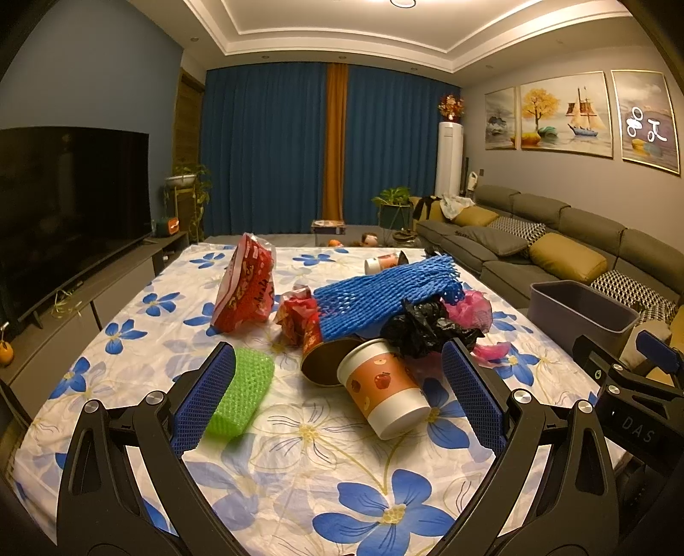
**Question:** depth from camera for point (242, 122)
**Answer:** About 277.3 centimeters.

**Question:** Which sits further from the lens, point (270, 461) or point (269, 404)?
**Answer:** Point (269, 404).

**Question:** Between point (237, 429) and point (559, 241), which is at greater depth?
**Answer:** Point (559, 241).

